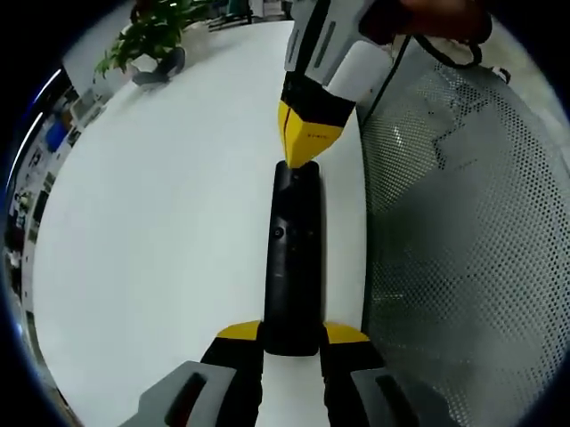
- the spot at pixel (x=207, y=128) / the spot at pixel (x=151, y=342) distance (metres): 0.254
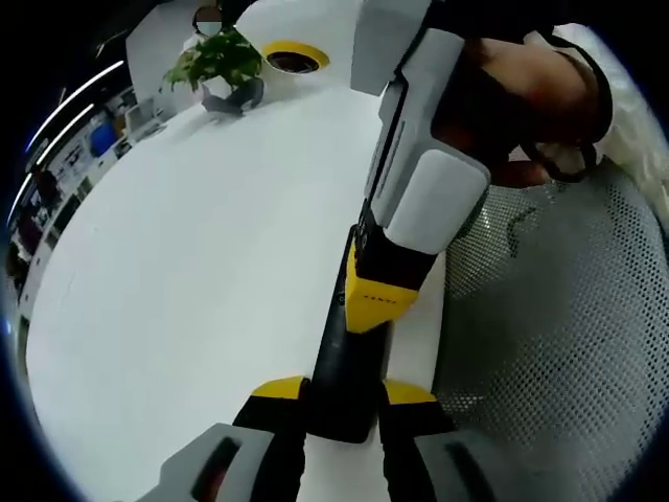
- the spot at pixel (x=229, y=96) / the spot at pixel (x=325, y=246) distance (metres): 0.561
